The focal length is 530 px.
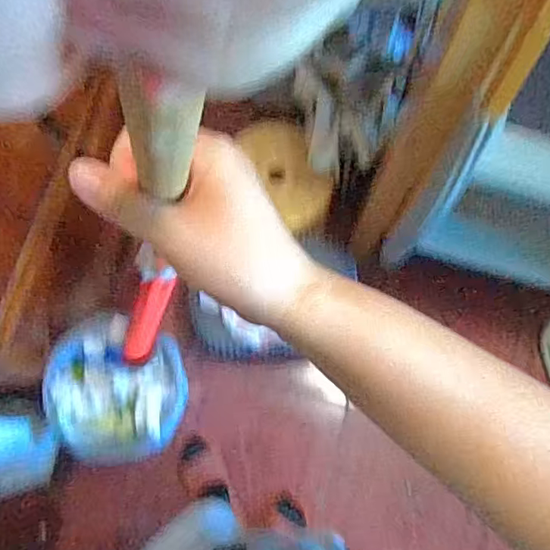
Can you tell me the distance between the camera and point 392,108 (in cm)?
102.2

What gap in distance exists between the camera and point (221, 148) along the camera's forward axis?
0.793ft

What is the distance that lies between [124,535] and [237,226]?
3.702 feet

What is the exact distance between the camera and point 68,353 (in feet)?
3.316

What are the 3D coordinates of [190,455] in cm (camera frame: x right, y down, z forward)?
(-19.6, 41.9, 122.6)

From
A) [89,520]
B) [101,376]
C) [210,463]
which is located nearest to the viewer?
[101,376]

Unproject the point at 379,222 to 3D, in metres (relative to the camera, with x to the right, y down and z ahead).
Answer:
(0.214, -0.108, 1.102)

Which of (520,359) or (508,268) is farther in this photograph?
(520,359)

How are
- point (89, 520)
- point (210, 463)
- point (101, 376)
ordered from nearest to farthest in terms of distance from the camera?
1. point (101, 376)
2. point (89, 520)
3. point (210, 463)

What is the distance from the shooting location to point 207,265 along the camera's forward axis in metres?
0.225

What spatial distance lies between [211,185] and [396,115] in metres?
0.870

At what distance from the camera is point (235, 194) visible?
233mm

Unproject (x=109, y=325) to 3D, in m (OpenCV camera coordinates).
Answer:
(-0.315, 0.096, 1.013)

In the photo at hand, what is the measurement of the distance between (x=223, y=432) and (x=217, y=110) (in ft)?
2.414

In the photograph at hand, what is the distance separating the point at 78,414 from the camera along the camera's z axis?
0.986 metres

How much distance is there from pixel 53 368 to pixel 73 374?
0.038 meters

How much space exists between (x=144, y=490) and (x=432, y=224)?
0.864m

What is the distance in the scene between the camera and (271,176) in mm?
1195

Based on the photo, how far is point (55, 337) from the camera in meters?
1.011

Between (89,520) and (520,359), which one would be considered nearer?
(89,520)

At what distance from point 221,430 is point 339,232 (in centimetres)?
54.0

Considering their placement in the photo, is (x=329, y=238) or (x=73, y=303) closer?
(x=73, y=303)

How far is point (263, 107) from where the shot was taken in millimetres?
1147
